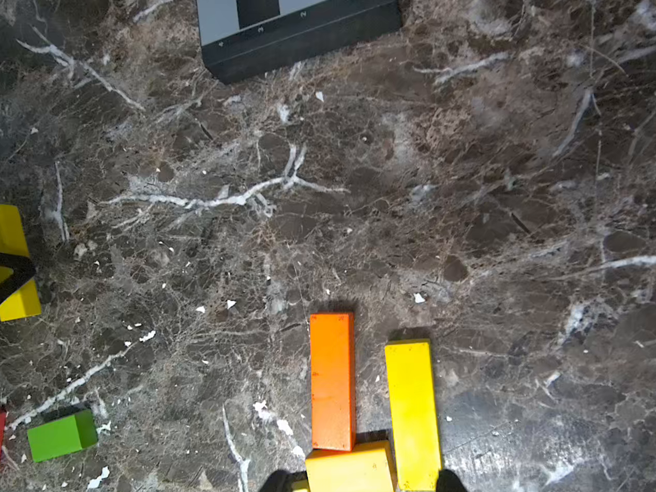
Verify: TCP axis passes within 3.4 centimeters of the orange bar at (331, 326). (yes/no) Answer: No
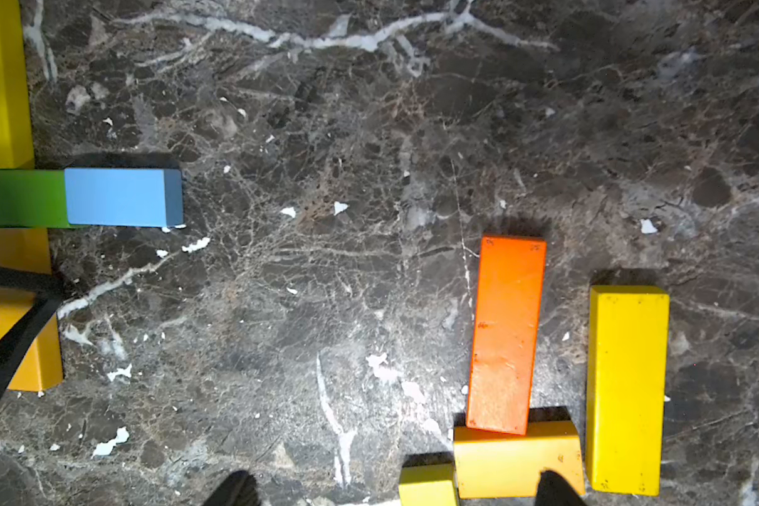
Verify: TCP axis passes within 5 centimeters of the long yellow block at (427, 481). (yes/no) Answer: No
